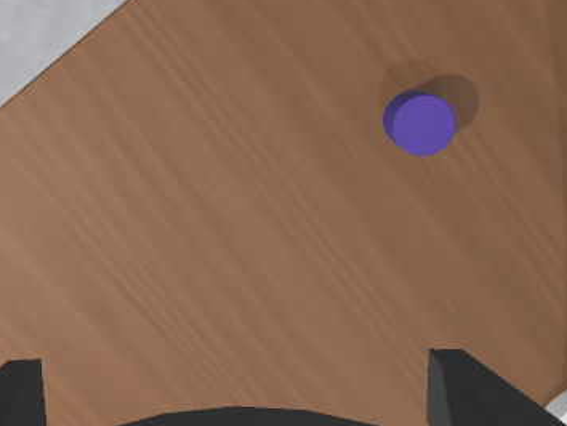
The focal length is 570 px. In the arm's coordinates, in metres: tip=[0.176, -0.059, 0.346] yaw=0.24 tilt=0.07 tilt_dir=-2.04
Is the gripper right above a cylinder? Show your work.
Cylinder: pixel (420, 122)
Where the gripper would land: (245, 138)
Gap right in the picture: about 0.114 m
Gap up in the picture: about 0.013 m
Picture right, in the arm's axes = (cos(yaw), sin(yaw)) = (cos(0.24), sin(0.24)) = (0.971, 0.238)
Picture up, in the arm's axes = (-sin(yaw), cos(yaw)) = (-0.238, 0.971)
Move = gap right * picture right + gap up * picture up = 0.114 * (0.971, 0.238) + 0.013 * (-0.238, 0.971) = (0.108, 0.040) m
Target = tip + move = (0.176, -0.059) + (0.108, 0.040) = (0.284, -0.019) m
Distance to move = sqrt(0.108^2 + 0.040^2) = 0.115 m
Lined up (within 0.02 m)? 0.115 >= 0.02, so no
